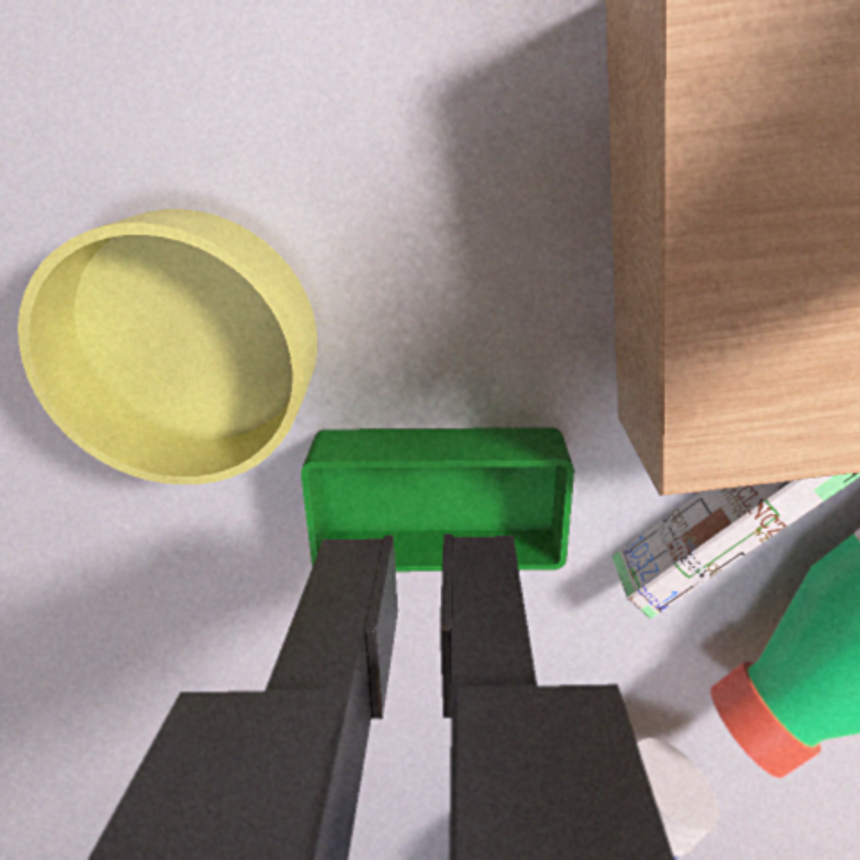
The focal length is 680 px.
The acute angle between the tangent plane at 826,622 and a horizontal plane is 77 deg.
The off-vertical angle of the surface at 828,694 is 48 deg.
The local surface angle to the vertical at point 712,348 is 90 deg.
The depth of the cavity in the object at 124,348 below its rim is 0.8 inches.
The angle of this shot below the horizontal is 64 deg.
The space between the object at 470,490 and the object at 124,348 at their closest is 0.3 inches.
